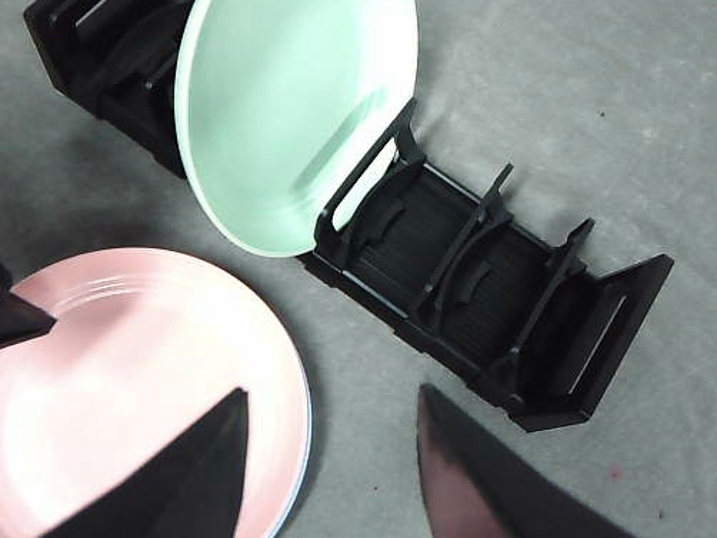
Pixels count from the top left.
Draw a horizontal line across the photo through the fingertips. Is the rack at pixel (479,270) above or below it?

above

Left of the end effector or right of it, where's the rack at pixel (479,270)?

right

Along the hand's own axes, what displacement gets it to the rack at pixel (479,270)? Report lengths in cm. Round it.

10 centimeters to the right, 10 centimeters down and 30 centimeters forward

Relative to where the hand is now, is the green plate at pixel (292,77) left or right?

left

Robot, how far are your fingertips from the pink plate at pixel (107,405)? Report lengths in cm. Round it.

30 centimeters

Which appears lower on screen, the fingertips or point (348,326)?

the fingertips

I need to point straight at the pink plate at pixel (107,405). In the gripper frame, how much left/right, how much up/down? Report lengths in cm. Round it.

13 centimeters to the left and 15 centimeters down

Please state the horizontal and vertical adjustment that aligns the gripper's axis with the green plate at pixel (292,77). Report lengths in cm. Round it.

2 centimeters to the left and 3 centimeters up

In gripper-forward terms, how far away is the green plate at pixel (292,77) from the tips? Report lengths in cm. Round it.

30 centimeters

